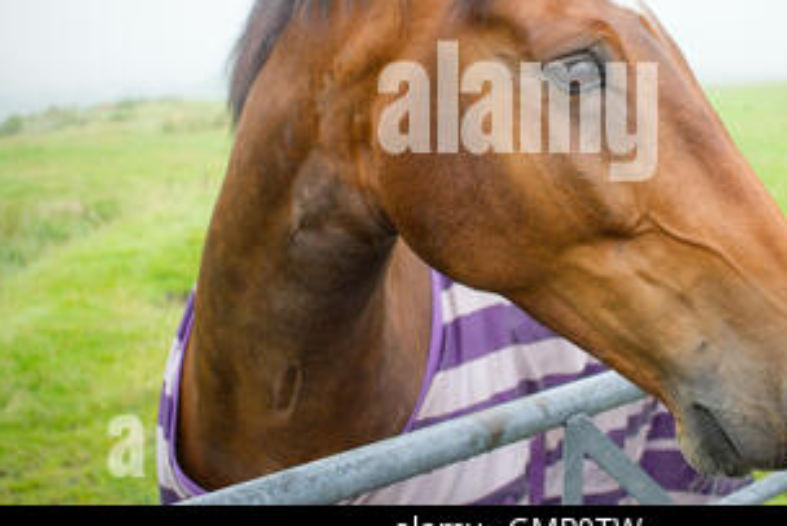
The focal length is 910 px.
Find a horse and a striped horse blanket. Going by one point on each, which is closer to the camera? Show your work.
Horse: pixel (485, 218), depth ≈ 86.7 cm
Striped horse blanket: pixel (475, 382), depth ≈ 121.6 cm
Compare the depths: 86.7 < 121.6
Closer: horse
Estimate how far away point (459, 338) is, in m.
1.241
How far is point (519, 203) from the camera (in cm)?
85.3
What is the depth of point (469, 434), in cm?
81.2
